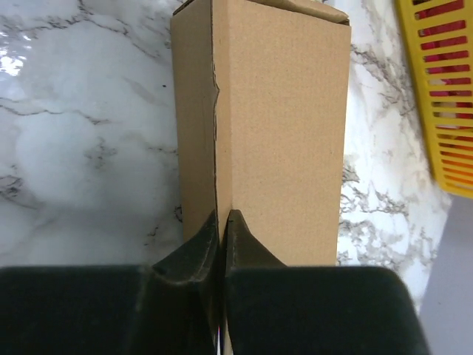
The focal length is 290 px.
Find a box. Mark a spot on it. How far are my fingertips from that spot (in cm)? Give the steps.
Where the fingertips would meet: at (226, 217), depth: about 14.9 cm
Box: at (260, 64), depth: about 14.4 cm
Forward = object depth - fingertip depth = 14.4 - 14.9 = -0.5 cm
Right of the fingertips: about 1.7 cm
Down from the fingertips: about -7.6 cm
Total distance = sqrt(forward^2 + right^2 + down^2) = sqrt((-0.5)^2 + 1.7^2 + (-7.6)^2) = 7.8 cm
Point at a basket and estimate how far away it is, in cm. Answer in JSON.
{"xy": [437, 26], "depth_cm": 27.7}
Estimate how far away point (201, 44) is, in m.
0.136
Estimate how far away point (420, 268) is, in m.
0.451
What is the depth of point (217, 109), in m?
0.134
